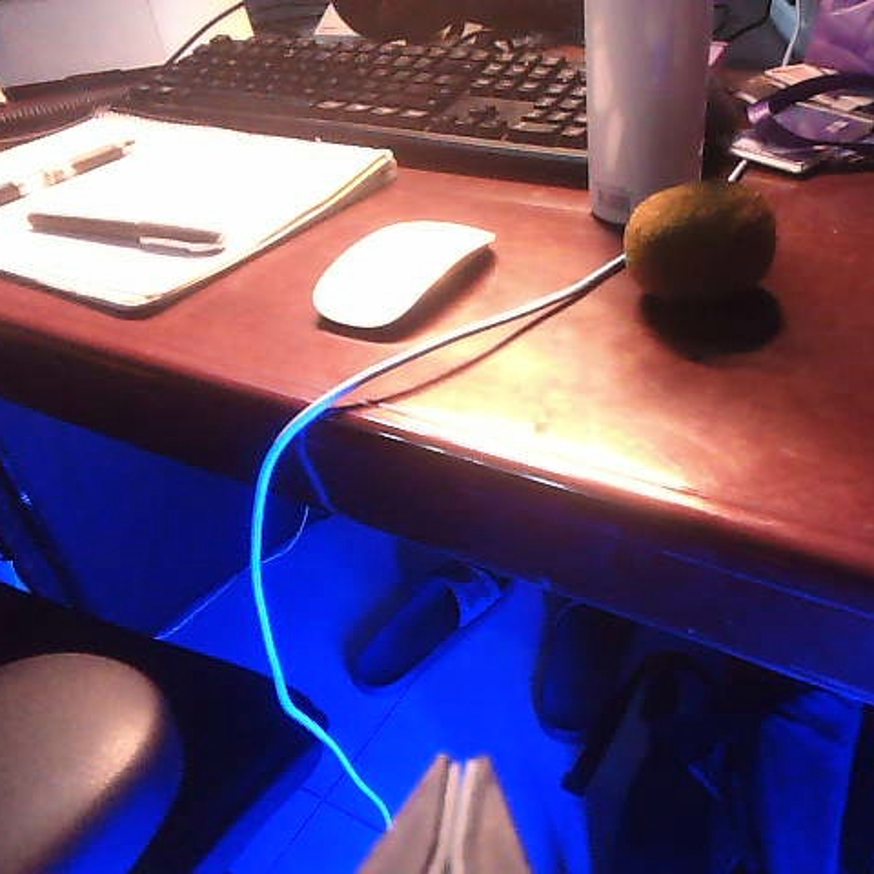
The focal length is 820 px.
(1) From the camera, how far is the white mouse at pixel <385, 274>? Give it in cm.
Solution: roughly 41.6 cm
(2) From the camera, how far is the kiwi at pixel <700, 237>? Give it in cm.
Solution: roughly 36.5 cm
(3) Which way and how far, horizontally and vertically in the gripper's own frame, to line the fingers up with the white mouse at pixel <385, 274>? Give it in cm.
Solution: 7.4 cm left, 5.0 cm down
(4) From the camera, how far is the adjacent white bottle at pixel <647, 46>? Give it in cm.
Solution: roughly 41.7 cm
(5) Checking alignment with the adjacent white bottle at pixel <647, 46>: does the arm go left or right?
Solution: right
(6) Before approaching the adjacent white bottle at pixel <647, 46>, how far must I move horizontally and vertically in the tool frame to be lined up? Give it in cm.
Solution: 5.7 cm right, 5.0 cm up
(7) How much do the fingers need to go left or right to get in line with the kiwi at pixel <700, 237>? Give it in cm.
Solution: 7.5 cm right
